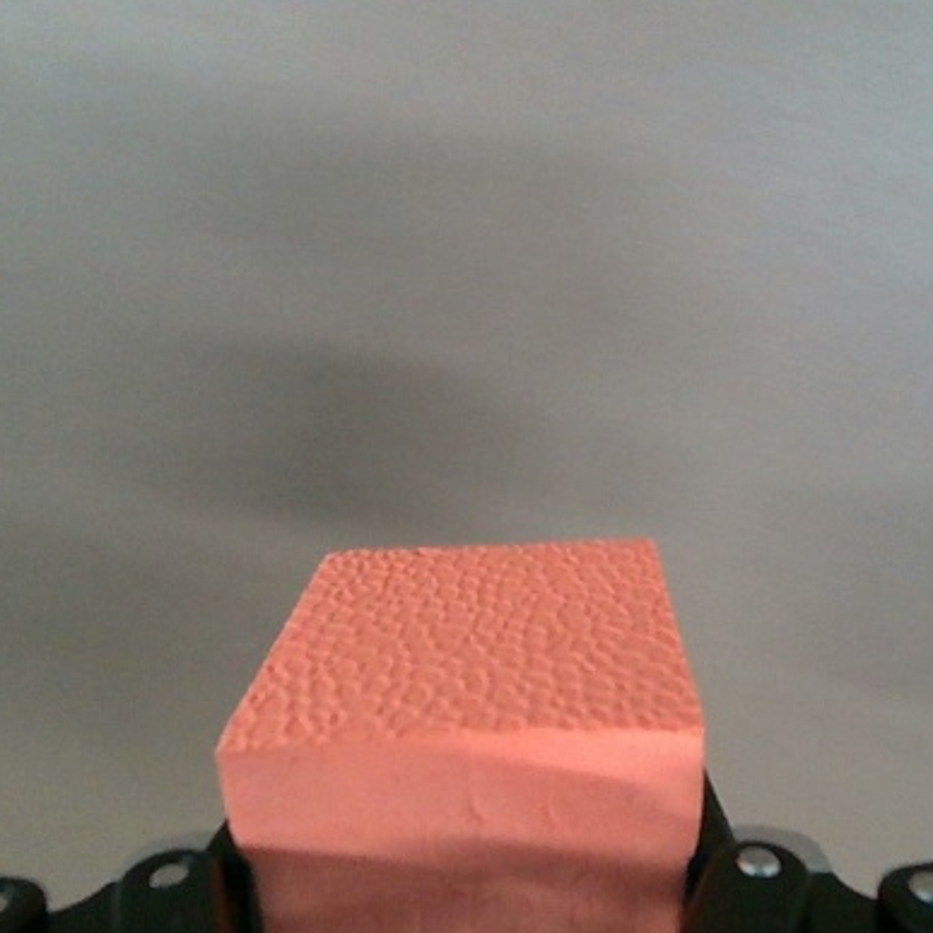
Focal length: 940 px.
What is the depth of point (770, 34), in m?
0.290
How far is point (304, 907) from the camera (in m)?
0.124
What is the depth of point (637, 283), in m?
0.317
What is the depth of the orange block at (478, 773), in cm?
12.3
